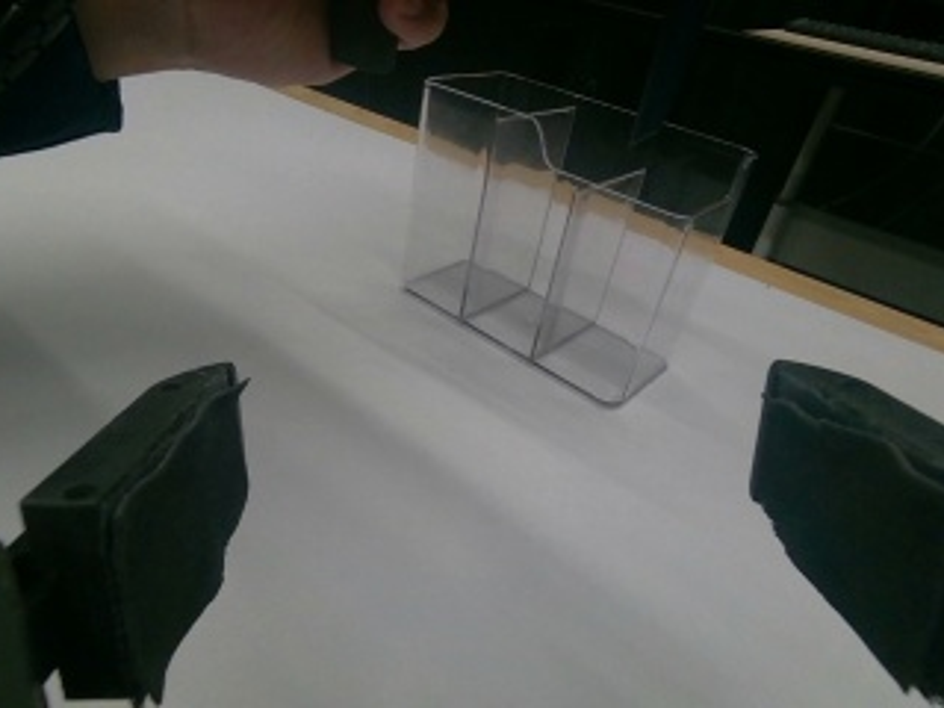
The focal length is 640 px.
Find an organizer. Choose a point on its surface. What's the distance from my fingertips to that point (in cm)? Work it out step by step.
Where the fingertips would meet: at (492, 391), depth ≈ 11.2 cm
Organizer: at (570, 216), depth ≈ 23.8 cm
Ahead = object depth − fingertip depth = 23.8 − 11.2 = 12.6 cm
Right of the fingertips ≈ 3.9 cm
Down from the fingertips ≈ -5.7 cm
Total distance = √(ahead² + right² + down²) = √(12.6² + 3.9² + (-5.7)²) = 14.4 cm
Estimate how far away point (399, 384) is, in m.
0.262
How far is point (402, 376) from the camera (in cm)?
26.8
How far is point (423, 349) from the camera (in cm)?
28.5
